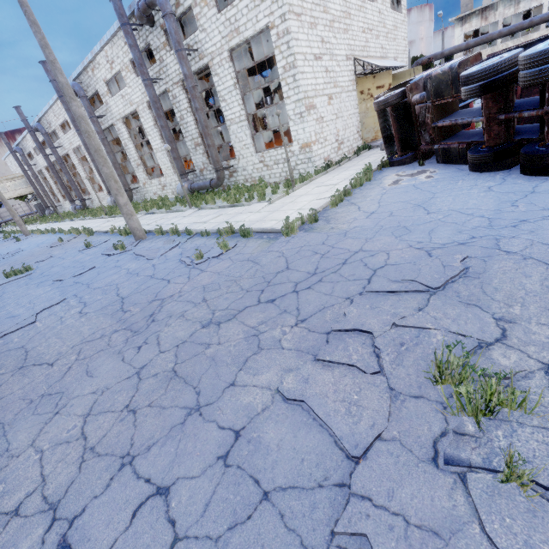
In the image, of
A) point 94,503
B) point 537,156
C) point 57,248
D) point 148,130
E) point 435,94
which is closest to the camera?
point 94,503

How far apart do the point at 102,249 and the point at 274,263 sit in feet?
32.2

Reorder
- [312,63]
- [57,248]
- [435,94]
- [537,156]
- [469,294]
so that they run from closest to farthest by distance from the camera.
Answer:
[469,294]
[537,156]
[435,94]
[312,63]
[57,248]

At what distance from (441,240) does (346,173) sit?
9.16 m

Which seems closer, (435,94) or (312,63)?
(435,94)

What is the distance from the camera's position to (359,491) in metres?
1.96

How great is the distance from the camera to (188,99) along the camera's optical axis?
1781cm

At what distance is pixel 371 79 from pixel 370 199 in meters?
14.1

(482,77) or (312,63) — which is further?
(312,63)

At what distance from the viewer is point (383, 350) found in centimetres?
304

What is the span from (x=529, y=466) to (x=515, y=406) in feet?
1.65

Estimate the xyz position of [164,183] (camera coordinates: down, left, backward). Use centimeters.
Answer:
(-794, 957, -2384)

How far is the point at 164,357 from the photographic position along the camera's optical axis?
408 centimetres

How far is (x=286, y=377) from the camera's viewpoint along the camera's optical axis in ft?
10.2

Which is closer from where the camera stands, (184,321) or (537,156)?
(184,321)

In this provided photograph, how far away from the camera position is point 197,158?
19.8 meters

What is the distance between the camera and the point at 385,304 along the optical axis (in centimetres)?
383

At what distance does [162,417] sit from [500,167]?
32.6ft

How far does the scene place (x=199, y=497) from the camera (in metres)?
2.27

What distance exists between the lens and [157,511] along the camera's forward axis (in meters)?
2.26

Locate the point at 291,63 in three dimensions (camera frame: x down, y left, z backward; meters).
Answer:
(-9.89, -0.78, -12.84)

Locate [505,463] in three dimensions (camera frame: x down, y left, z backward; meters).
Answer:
(1.30, -1.59, -1.89)

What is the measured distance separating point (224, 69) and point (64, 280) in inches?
534
